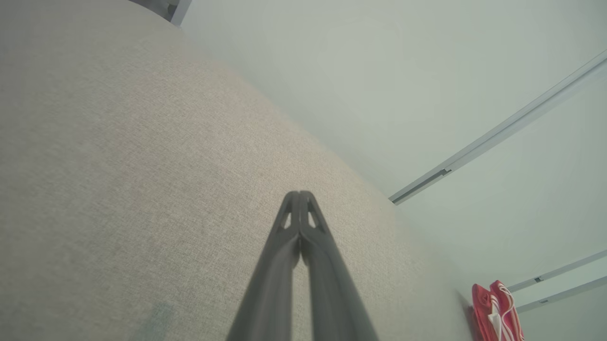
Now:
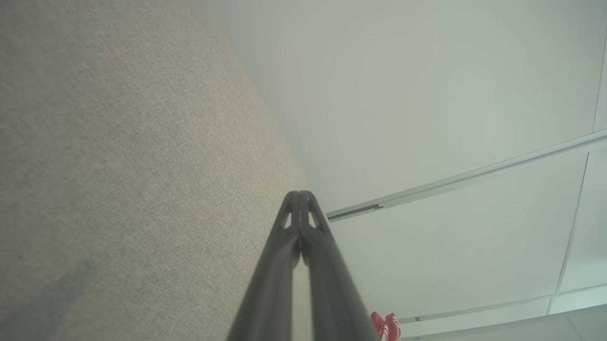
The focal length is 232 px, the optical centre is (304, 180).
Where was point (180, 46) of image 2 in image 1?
[199, 99]
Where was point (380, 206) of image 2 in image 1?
[448, 170]
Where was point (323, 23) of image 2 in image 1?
[318, 16]
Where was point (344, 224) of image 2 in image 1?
[412, 202]
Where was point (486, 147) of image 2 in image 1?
[551, 61]
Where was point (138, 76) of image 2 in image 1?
[173, 138]
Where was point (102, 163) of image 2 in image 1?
[166, 216]
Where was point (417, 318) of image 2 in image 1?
[537, 279]
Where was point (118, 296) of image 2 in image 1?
[210, 319]
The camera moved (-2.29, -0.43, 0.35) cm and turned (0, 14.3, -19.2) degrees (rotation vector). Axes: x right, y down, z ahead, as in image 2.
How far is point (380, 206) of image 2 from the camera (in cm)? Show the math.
Same point in image 1: (448, 170)
Lens distortion: small
Corrected for the turn = (448, 170) rotated by (0, -14.3, 19.2) degrees = (374, 205)
Disparity in x = 374 - 380 = -6 px, too small to triangulate
Depth by eye: about 99.0 cm
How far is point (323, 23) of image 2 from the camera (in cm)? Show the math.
Same point in image 1: (318, 16)
Lens distortion: small
Corrected for the turn = (318, 16) rotated by (0, -14.3, 19.2) degrees = (314, 22)
Disparity in x = 314 - 323 = -9 px, too small to triangulate
Depth by eye: about 63.8 cm
